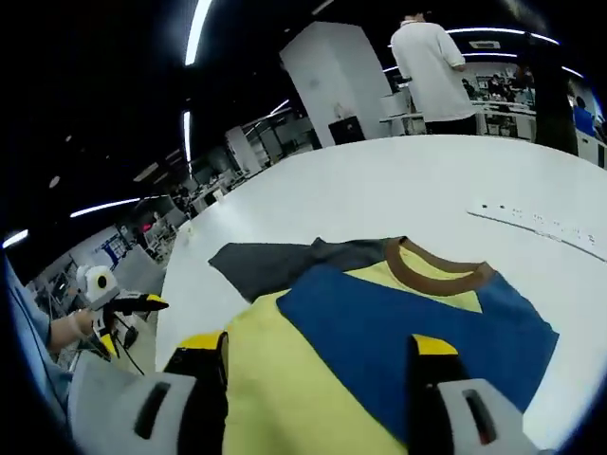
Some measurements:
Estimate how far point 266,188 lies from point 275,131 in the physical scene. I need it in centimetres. roughly 450.8 centimetres
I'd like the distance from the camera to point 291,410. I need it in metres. Depth: 0.131 metres.
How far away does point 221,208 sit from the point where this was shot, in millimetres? The camera is 1040 millimetres from point 221,208.
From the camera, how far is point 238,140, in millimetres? Close to 4711 millimetres.
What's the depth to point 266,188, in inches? Somewhere near 36.4 inches.
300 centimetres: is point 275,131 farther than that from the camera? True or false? true
